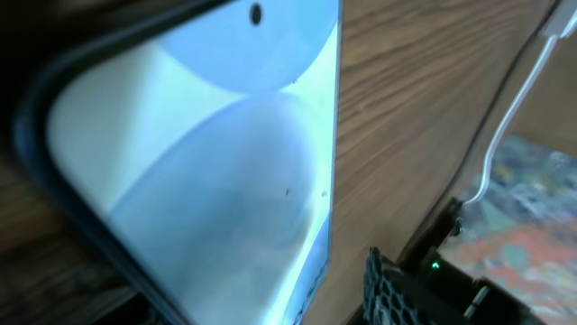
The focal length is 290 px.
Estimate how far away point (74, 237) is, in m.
0.063
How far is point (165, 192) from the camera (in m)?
0.062
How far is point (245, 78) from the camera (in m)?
0.066
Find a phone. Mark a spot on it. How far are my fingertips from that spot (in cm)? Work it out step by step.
Where the fingertips would meet: at (286, 266), depth ≈ 9.5 cm
Phone: at (175, 141), depth ≈ 5.9 cm
Forward = object depth − fingertip depth = 5.9 − 9.5 = -3.6 cm
Right of the fingertips ≈ -2.2 cm
Down from the fingertips ≈ -3.8 cm
Straight-line distance = √(forward² + right² + down²) = √((-3.6)² + (-2.2)² + (-3.8)²) = 5.7 cm
